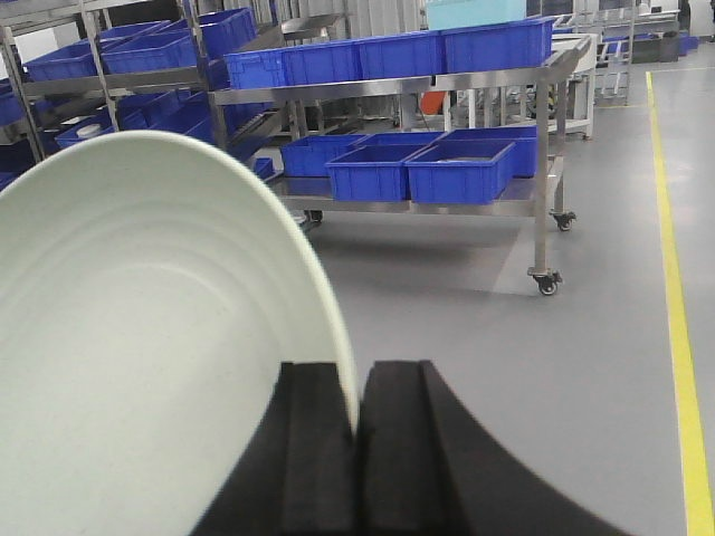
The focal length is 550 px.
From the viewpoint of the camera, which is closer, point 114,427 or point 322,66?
point 114,427

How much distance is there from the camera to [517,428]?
1.589 m

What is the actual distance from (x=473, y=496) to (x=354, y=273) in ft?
8.188

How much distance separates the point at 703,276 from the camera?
2.119m

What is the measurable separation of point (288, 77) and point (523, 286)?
1.312m

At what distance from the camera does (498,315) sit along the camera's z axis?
82.29 inches

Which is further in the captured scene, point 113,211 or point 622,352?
point 622,352

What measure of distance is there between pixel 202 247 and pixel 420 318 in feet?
6.674

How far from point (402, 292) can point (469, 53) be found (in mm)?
985

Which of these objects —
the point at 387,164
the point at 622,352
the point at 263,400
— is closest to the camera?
the point at 263,400

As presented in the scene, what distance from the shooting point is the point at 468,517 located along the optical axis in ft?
0.211

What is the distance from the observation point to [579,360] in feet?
5.622

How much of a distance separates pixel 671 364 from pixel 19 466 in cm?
193.2

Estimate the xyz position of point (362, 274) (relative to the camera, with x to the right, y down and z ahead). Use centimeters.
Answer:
(2.6, 11.3, 255.3)

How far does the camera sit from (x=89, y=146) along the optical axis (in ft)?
0.542

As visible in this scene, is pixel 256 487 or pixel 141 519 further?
pixel 141 519

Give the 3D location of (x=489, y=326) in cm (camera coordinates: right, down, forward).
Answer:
(48.7, 28.2, 202.9)

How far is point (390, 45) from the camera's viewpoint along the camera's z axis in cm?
198.2

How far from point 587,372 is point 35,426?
171.5cm

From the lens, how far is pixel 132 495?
16.5 cm

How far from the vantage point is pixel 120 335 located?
177 millimetres

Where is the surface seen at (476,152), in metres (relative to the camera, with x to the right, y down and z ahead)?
(0.533, -0.435, 2.466)

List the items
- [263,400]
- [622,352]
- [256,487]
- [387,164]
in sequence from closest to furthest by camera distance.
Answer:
1. [256,487]
2. [263,400]
3. [622,352]
4. [387,164]
